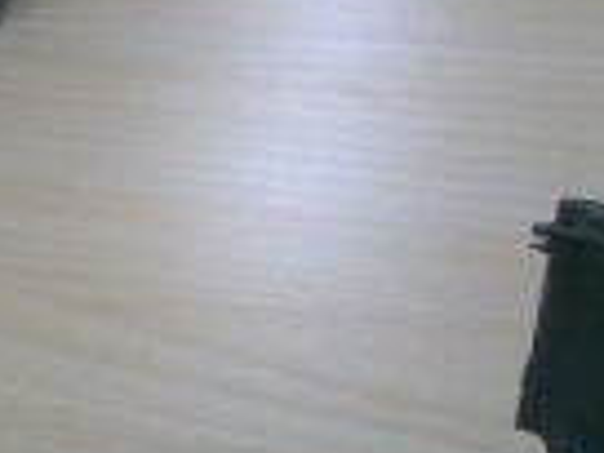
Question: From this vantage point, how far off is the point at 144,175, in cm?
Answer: 24 cm

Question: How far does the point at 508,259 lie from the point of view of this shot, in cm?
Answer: 22 cm

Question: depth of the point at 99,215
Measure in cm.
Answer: 22 cm

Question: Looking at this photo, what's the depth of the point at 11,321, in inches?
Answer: 8 in

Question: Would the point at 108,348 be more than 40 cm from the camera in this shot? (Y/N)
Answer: N

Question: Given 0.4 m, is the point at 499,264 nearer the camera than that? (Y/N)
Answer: Y

